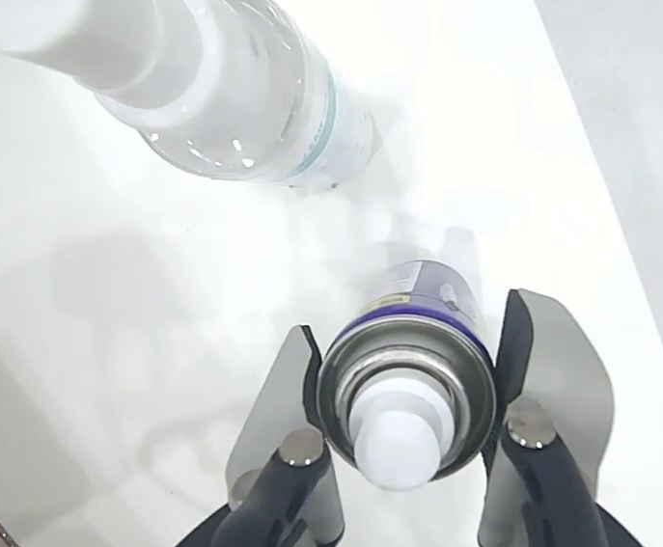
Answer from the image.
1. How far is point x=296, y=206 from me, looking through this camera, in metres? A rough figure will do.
That's 0.19 m.
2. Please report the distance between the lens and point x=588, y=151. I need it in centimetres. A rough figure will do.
Roughly 16 cm.
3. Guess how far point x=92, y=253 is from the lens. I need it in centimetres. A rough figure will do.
About 22 cm from the camera.
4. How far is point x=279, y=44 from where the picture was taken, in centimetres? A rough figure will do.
It's roughly 9 cm from the lens.
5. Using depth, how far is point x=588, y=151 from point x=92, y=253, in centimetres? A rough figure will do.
That's roughly 21 cm.
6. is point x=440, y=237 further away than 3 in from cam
Yep.
